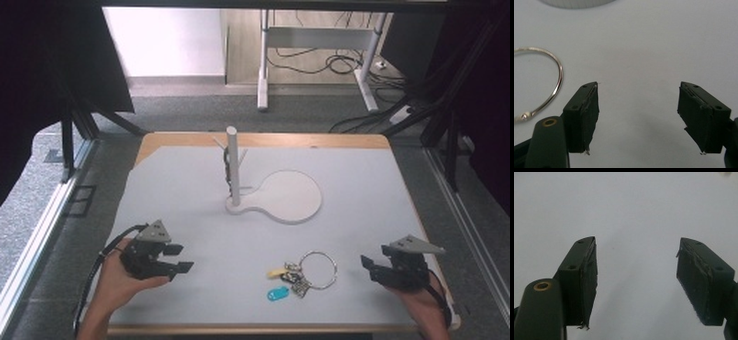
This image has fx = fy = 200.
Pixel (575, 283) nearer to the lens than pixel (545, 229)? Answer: yes
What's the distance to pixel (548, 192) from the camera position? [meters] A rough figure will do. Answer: roughly 0.19 meters
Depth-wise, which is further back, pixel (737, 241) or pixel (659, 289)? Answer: pixel (737, 241)
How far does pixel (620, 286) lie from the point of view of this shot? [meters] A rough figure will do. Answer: roughly 0.17 meters
